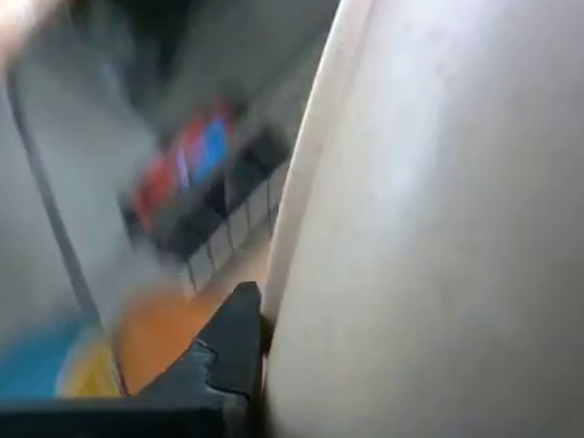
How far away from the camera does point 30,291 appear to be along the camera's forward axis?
1.985m

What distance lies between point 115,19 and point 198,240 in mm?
1340

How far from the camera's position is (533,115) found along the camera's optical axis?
0.050 m

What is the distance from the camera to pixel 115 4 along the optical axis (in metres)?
1.926

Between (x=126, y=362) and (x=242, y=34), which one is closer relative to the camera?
(x=126, y=362)

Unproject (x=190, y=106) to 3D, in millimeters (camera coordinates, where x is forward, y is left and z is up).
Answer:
(2017, 460, 504)

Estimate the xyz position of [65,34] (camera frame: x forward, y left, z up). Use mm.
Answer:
(1888, 985, 806)

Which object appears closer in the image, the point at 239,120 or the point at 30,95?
the point at 239,120

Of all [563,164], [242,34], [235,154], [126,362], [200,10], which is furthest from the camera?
[200,10]

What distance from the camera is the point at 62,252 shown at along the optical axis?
198.7 cm

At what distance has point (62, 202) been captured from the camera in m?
2.157

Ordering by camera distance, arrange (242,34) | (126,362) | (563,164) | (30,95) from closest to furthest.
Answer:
1. (563,164)
2. (126,362)
3. (242,34)
4. (30,95)

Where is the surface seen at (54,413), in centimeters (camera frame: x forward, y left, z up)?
(3.2, 1.8, -1.5)

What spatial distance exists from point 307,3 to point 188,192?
1145 mm

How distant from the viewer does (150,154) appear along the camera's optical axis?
77.58 inches

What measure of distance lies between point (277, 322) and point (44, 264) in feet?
7.433

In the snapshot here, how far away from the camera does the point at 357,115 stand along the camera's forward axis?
6.4 centimetres

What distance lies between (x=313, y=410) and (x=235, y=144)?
1194 mm

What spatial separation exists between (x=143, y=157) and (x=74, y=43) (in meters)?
0.615

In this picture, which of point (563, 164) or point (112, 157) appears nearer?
point (563, 164)

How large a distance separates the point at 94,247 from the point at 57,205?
0.444m

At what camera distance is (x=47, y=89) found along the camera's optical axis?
107.74 inches

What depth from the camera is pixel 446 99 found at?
0.054 metres
